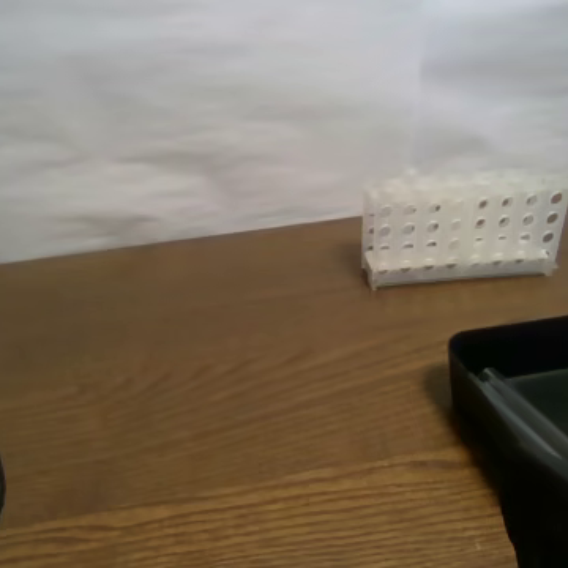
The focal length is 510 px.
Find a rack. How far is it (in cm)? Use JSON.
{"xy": [464, 231], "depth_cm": 47.5}
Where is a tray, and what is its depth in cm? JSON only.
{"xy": [494, 366], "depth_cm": 36.0}
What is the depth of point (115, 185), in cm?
59.7
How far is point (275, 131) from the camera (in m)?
0.59
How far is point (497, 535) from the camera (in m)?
0.27
